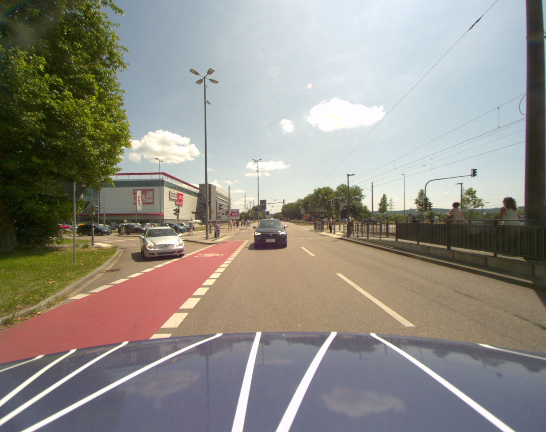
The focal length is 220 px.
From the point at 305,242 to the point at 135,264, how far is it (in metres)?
10.5

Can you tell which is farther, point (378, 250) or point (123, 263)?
point (378, 250)

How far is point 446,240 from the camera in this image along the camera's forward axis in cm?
763

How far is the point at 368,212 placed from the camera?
270 feet

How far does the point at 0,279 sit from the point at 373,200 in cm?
7455

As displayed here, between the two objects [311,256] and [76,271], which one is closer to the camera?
[76,271]

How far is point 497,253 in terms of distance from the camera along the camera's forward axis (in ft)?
19.6

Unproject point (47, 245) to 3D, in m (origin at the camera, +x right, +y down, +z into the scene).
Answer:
(-12.01, 1.55, 10.99)

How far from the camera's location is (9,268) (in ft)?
23.0

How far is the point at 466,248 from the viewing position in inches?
271

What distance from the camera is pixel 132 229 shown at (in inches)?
1162

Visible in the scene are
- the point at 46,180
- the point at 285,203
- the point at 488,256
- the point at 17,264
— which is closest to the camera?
the point at 488,256

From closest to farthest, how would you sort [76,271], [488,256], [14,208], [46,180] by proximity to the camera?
[488,256]
[76,271]
[46,180]
[14,208]

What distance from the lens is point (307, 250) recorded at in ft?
38.5

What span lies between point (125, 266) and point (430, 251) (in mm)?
11620

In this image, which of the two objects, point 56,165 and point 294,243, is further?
point 294,243

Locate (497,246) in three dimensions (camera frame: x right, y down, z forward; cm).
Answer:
(567, 77, 600)

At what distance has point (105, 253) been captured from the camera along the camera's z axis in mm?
11252

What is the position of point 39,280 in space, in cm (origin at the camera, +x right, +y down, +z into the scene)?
(-644, 178, 566)

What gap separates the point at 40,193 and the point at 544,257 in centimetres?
1768

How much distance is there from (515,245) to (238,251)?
33.0 feet

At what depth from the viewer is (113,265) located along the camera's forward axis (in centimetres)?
893

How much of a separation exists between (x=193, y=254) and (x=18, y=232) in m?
8.55
